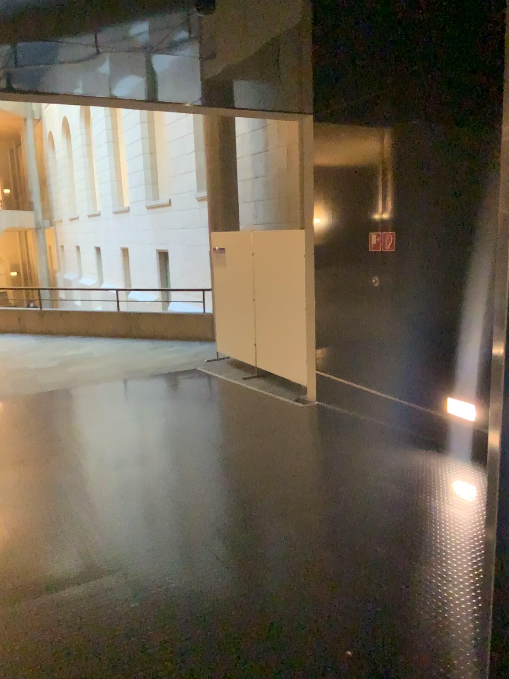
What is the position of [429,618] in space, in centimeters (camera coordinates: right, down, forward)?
(72, 117, 231)

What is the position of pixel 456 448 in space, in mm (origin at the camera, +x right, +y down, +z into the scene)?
(1501, 861, 4188)

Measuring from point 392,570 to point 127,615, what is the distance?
1217 mm

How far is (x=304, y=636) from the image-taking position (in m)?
2.22

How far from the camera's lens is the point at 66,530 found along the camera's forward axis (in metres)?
3.25

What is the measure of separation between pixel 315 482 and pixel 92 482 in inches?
60.0

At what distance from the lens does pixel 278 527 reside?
3123 millimetres

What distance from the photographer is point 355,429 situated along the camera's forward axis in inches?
188

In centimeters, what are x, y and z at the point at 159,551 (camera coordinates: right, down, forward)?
(-50, 116, 298)

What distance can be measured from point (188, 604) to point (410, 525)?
1.26m

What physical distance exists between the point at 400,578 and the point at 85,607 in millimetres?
1427

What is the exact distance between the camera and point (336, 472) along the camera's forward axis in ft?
12.7

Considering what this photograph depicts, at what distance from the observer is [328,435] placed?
4.66 m

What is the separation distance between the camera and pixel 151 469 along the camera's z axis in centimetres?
409

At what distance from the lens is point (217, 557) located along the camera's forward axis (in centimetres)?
288

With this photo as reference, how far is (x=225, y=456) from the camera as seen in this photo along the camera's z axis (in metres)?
4.27
